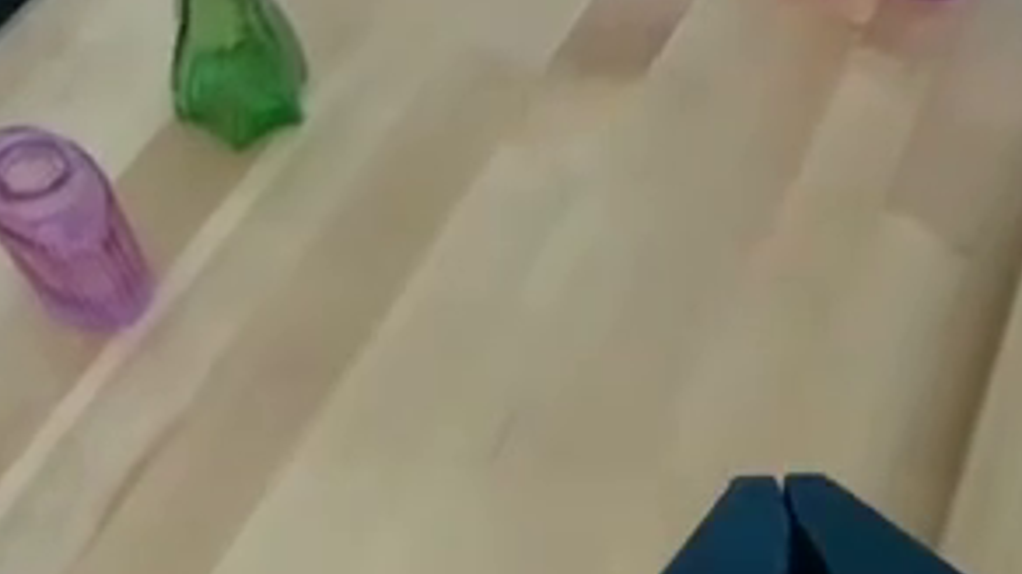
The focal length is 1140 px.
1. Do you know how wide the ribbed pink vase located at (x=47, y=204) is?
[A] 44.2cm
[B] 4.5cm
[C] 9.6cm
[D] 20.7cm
[B] 4.5cm
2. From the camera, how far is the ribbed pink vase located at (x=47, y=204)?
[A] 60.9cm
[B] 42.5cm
[B] 42.5cm
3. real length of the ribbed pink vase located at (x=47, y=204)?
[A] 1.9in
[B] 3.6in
[B] 3.6in
